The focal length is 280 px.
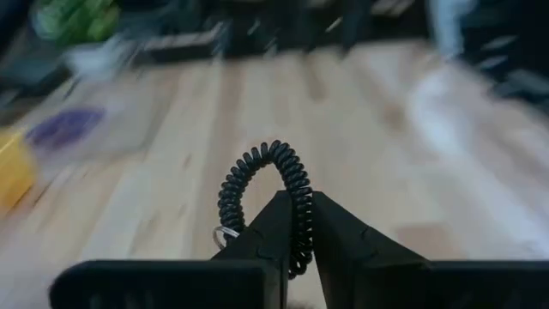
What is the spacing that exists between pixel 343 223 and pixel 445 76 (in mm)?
457

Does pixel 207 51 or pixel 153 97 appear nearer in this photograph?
pixel 153 97

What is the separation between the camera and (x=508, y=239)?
21.3 centimetres

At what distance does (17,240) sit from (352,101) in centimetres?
40.3

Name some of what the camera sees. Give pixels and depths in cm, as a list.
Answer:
- black coiled keychain [261,194]: 27.1 cm

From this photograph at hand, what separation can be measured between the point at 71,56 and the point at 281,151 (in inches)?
21.49

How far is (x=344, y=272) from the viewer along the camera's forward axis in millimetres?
68

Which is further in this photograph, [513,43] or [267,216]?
[513,43]

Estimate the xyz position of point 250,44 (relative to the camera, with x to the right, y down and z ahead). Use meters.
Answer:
(-0.054, -0.231, 0.567)

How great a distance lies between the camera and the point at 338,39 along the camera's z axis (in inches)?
22.97

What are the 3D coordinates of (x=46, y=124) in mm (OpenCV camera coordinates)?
(-332, -47, 397)

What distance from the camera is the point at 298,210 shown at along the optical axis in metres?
0.103

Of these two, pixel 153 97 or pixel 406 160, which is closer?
pixel 406 160

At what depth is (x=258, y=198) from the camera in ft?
0.876

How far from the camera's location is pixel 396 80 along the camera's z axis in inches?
17.17

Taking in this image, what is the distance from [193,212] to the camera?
260 millimetres

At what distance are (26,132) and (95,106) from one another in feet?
0.316

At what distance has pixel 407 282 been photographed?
0.137ft
